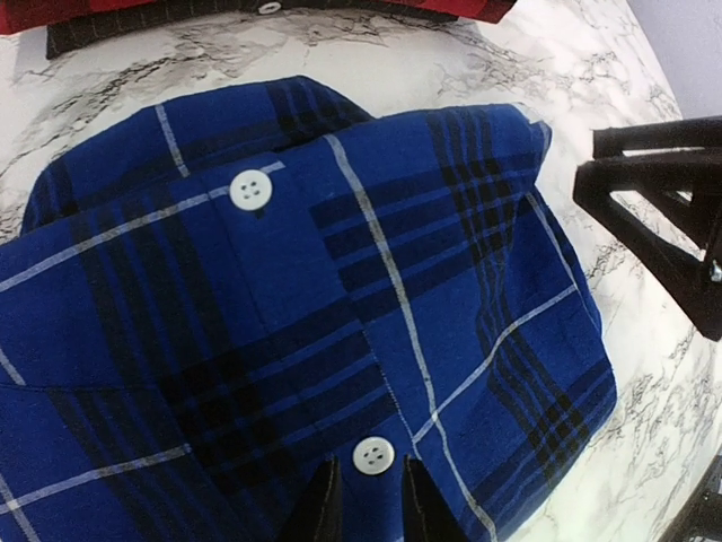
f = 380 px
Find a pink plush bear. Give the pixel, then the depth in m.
This image doesn't seem to have a pink plush bear in it.
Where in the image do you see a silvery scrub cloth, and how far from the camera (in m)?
The camera can't see the silvery scrub cloth from here.
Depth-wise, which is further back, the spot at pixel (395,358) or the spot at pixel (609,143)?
That's the spot at pixel (609,143).
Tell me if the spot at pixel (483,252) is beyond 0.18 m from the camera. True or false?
false
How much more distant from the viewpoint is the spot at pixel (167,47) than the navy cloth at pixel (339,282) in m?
Close to 0.033 m.
